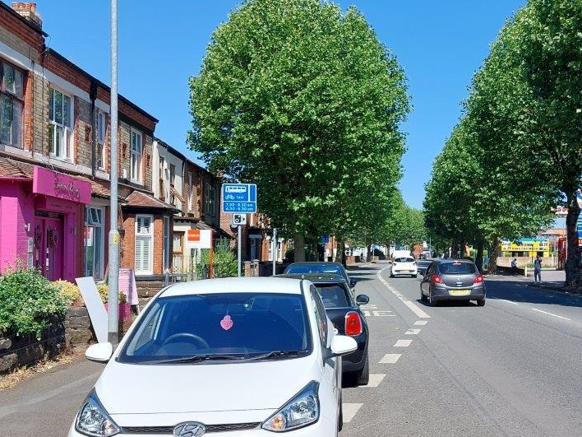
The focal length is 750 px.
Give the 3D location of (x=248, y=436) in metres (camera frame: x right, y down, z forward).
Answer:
(-0.24, 1.28, 4.44)

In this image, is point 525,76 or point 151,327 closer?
point 151,327

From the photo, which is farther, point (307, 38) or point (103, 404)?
point (307, 38)

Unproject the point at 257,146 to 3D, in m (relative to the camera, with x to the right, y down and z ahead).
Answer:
(-1.50, -3.32, 35.58)

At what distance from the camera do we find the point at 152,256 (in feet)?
100

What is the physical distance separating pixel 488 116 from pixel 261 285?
3829 centimetres

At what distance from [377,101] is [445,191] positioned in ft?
96.9

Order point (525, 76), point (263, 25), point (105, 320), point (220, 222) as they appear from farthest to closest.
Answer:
point (220, 222) > point (263, 25) > point (525, 76) > point (105, 320)

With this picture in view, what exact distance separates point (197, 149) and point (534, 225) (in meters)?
33.8

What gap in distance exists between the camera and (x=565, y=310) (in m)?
24.4

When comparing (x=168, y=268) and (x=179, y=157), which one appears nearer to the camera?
(x=168, y=268)

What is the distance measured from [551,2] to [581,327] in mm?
13129

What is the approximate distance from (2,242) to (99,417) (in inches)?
585

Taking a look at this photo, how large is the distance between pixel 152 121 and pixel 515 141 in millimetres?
18777

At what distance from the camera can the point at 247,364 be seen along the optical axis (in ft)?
17.2

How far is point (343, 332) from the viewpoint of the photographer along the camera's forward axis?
32.7ft

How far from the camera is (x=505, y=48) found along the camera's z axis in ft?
139

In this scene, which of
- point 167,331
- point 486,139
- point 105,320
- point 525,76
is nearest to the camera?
point 167,331

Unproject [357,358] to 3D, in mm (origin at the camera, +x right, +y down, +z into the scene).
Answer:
(894, 1887, 10059)

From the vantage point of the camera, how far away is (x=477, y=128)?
45.1m

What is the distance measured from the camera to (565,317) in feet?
70.7

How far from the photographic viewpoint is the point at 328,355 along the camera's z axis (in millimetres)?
5747

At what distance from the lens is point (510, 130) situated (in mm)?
38729
